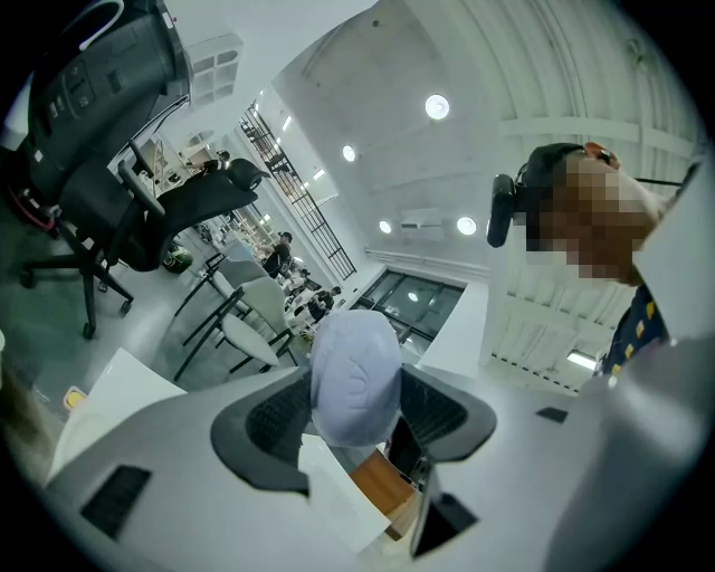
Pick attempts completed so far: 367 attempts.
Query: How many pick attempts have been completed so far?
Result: 367 pick attempts have been completed so far.
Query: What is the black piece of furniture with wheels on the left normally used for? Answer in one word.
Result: Sitting
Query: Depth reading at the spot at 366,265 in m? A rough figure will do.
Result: ~7.4 m
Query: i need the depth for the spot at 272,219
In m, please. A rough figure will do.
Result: ~5.6 m
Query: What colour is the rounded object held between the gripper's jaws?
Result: Pale lavender
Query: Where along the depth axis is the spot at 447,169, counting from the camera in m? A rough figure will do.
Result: ~3.7 m
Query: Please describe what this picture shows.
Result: A fisheye view from a gripper holding a pale rounded object in a large bright room, with chairs and people in the background and a person with a blurred face wearing a head-mounted device on the right.
